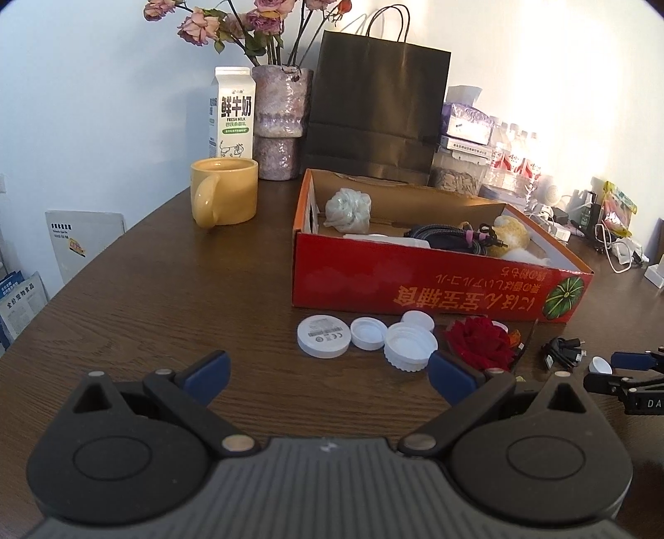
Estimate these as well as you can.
Does the surface at [342, 57] lie beyond 30 cm of the camera? -> Yes.
Any idea how far the surface at [342, 57] is from the surface at [301, 197] in centimeters? Just the number. -> 38.9
Estimate the camera's range to the surface at [469, 242]. Use centimeters. Just the number. -> 33.9
